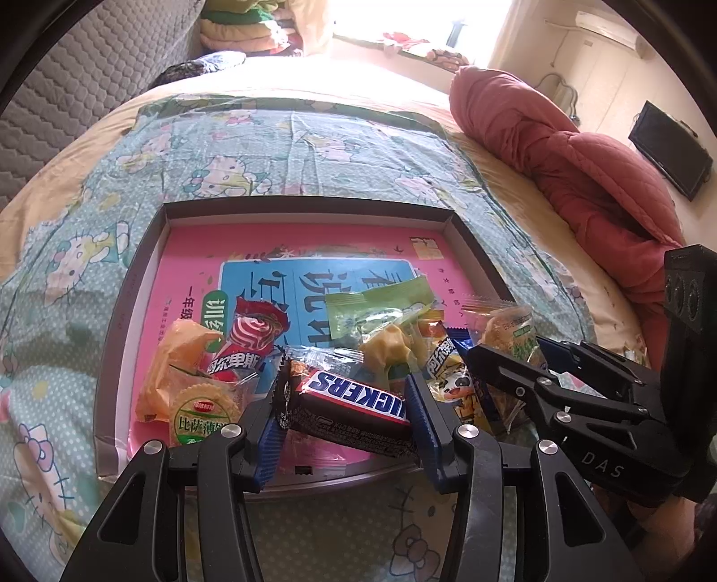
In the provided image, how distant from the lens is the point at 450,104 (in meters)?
0.593

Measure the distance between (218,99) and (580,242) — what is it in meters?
0.853

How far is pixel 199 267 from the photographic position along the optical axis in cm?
19.5

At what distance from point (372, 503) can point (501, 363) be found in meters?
0.106

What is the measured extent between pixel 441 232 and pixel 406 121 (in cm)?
40.7

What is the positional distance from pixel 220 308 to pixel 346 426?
0.131m

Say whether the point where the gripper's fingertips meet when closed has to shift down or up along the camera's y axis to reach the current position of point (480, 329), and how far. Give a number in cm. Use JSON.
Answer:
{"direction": "up", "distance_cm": 2.2}

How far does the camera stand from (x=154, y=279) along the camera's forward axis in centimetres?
17.9

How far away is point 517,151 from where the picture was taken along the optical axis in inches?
21.55

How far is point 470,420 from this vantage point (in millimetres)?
142

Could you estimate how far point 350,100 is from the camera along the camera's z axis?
1.825 ft

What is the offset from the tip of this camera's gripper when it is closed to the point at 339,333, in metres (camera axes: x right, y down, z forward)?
(-0.010, -0.017, 0.059)

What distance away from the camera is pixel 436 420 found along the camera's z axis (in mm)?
82

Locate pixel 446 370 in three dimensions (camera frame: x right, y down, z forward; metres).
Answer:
(0.057, 0.039, 0.159)

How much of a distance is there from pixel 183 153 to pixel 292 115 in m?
0.230

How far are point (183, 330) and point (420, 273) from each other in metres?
0.199

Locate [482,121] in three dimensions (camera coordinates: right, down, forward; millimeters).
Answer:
(337, -482, 543)

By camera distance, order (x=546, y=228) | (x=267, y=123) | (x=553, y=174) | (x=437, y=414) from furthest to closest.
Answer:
(x=553, y=174) > (x=546, y=228) > (x=267, y=123) > (x=437, y=414)

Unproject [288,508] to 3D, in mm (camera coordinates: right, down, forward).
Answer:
(-35, 110, 118)

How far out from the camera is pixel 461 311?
0.231m

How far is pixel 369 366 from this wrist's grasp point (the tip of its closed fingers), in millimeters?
32

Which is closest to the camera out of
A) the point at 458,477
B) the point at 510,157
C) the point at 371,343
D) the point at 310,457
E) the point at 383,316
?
the point at 458,477

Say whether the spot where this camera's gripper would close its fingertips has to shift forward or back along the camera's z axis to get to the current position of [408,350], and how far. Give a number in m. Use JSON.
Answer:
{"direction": "forward", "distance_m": 0.030}

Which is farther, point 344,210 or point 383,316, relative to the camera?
point 344,210

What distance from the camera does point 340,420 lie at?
97 millimetres

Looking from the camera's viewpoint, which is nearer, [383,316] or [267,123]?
[383,316]

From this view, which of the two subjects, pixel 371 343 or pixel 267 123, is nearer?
pixel 371 343
